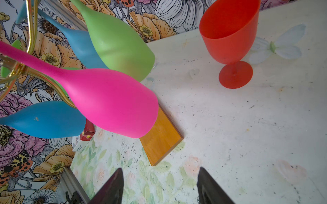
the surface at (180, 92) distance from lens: 38.3 centimeters
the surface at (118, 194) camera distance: 7.8 centimeters
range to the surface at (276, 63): 27.0 centimeters
